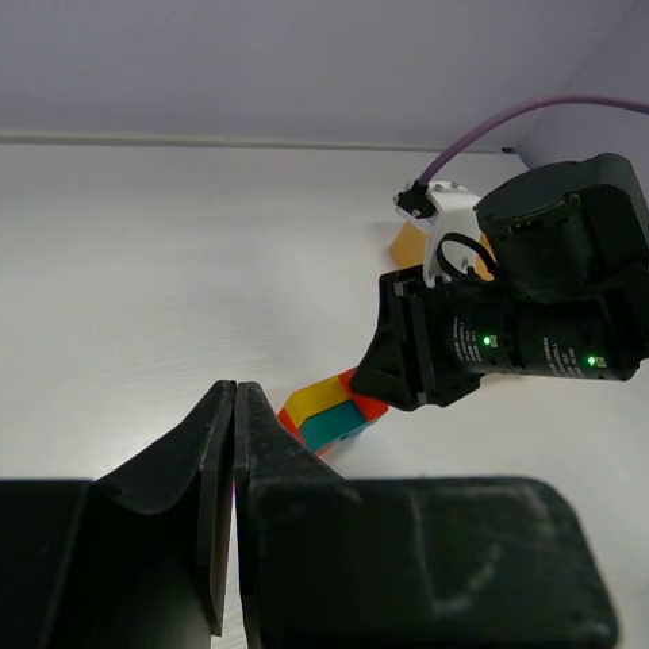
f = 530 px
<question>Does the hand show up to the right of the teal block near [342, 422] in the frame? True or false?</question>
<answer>False</answer>
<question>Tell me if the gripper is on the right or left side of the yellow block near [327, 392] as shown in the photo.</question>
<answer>Left</answer>
